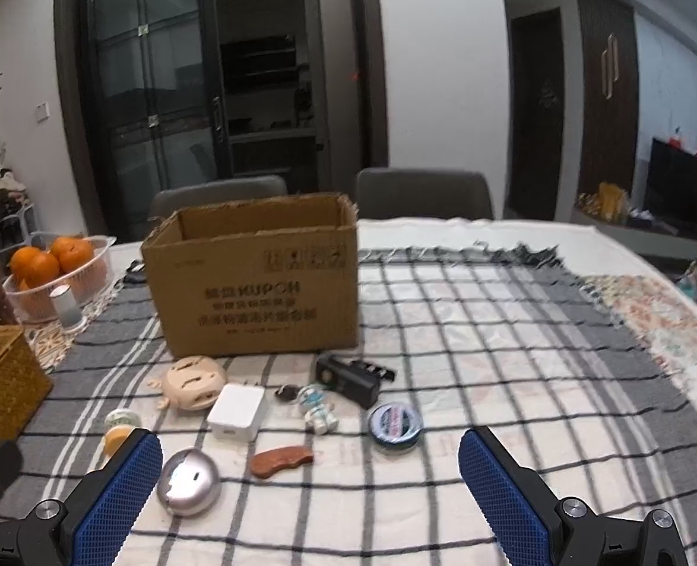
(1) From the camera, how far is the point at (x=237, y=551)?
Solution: It's 8.2 in away.
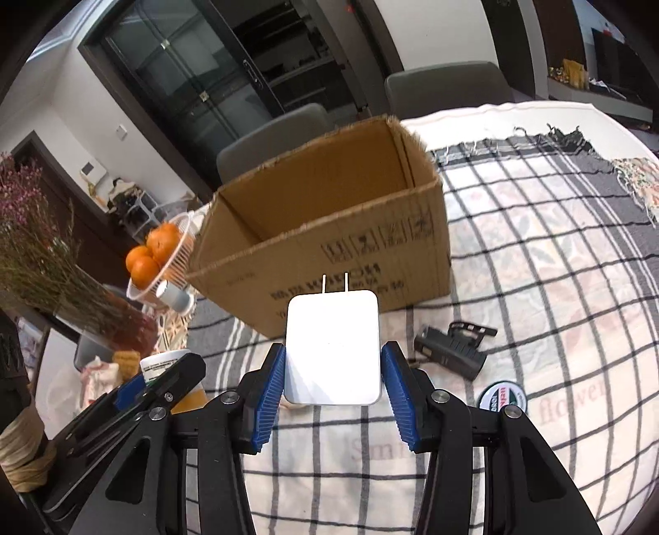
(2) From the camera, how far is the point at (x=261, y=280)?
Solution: It's 8.2 in away.
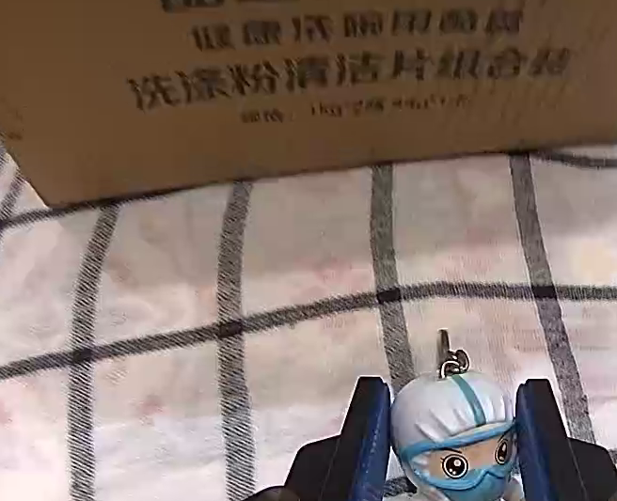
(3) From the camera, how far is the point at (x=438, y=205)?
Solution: It's 7.9 in away.
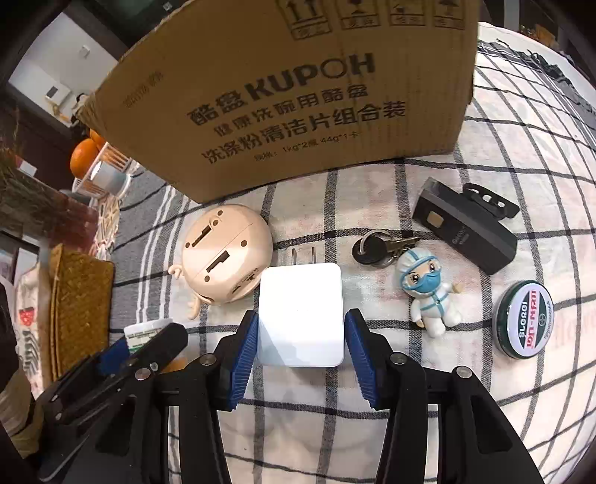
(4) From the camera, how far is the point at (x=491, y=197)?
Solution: It's 4.5 in away.
